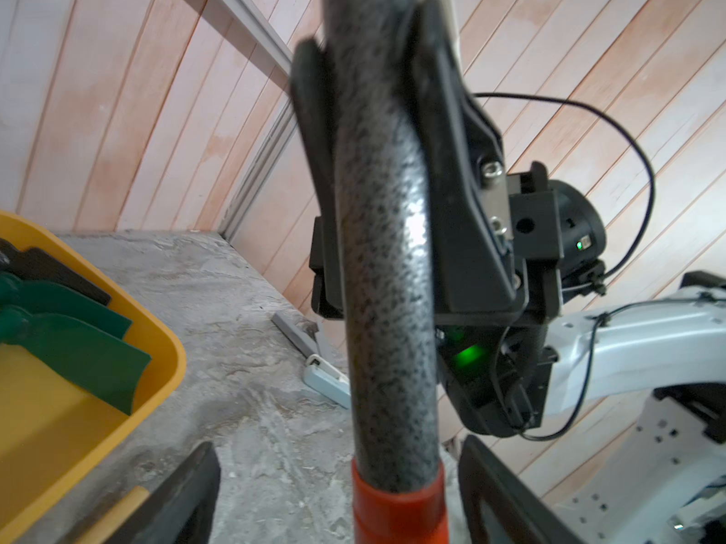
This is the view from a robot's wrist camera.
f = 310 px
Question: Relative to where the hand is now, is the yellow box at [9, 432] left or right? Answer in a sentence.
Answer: In the photo, the yellow box is found to the left of the gripper.

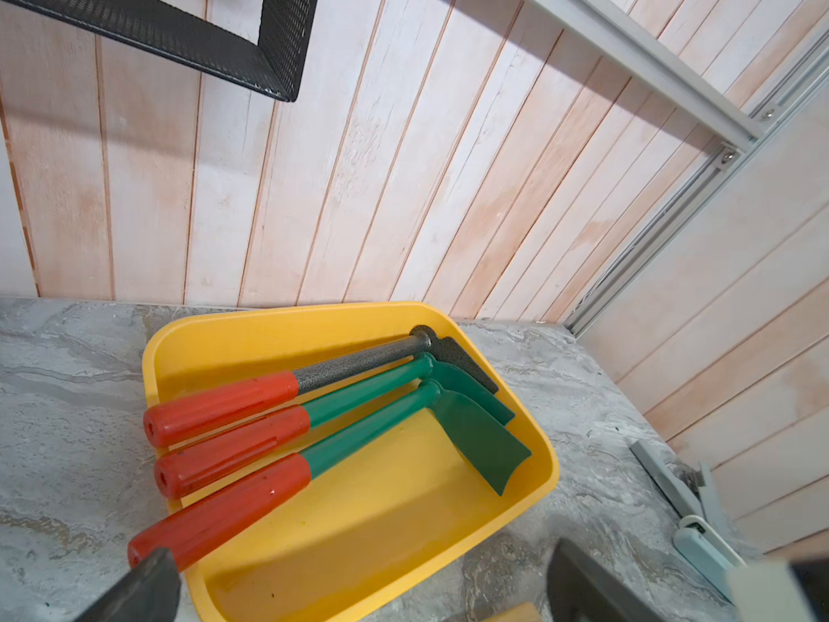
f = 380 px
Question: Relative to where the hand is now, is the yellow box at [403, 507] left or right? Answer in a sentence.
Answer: In the photo, the yellow box is found to the right of the gripper.

